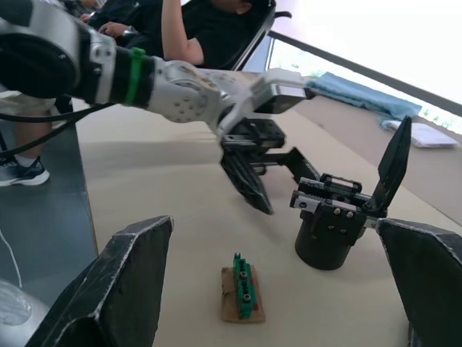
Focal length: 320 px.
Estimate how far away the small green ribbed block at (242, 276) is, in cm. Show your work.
Physical span ≈ 4.9 cm
Edge pixels: (239, 253), (249, 318)
Span in the image = sqrt((249 - 239)^2 + (318 - 253)^2) = 66 px
Depth = focal length * physical span / span in the image = 320 * 4.9 / 66 = 23.8 cm
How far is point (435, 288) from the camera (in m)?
0.075
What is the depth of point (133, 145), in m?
0.391
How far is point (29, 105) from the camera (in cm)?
28.4
